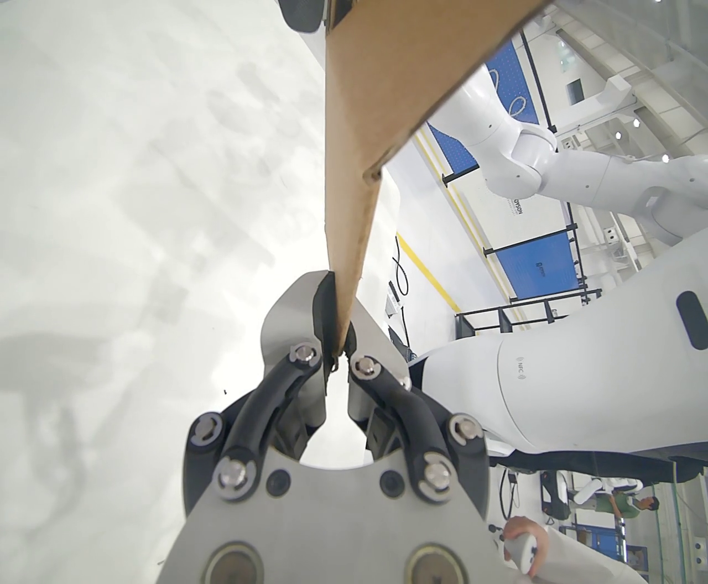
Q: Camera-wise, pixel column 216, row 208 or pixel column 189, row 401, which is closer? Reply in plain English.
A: From the camera's viewpoint, the closer of pixel column 216, row 208 and pixel column 189, row 401 is pixel column 189, row 401.
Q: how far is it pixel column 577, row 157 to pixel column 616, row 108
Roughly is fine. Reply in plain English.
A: As the crow flies, pixel column 577, row 157 to pixel column 616, row 108 is 5412 millimetres.
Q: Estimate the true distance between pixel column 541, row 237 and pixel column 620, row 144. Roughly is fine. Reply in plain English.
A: The distance separating pixel column 541, row 237 and pixel column 620, row 144 is roughly 2220 millimetres.
